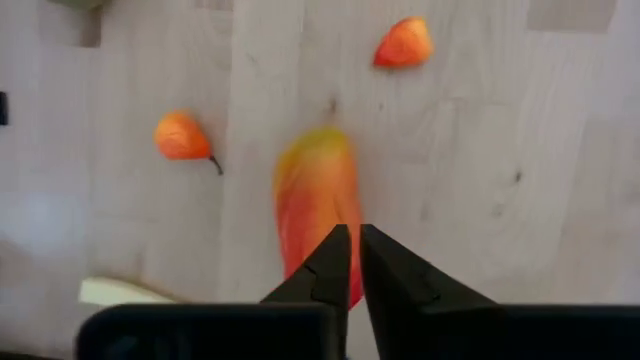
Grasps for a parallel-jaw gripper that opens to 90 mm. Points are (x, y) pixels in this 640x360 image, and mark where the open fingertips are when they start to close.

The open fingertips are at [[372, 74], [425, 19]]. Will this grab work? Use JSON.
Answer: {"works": true}

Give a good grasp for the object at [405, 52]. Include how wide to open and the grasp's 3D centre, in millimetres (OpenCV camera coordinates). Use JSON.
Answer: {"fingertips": [[398, 8], [398, 85]], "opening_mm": 47, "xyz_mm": [50, -86, 204]}

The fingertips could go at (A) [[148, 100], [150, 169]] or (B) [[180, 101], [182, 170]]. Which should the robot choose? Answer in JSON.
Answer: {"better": "B", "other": "misses"}

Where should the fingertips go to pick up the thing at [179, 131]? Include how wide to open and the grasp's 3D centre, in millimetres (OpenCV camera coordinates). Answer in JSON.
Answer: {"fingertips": [[155, 105], [219, 171]], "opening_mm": 64, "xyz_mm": [-93, -31, 225]}

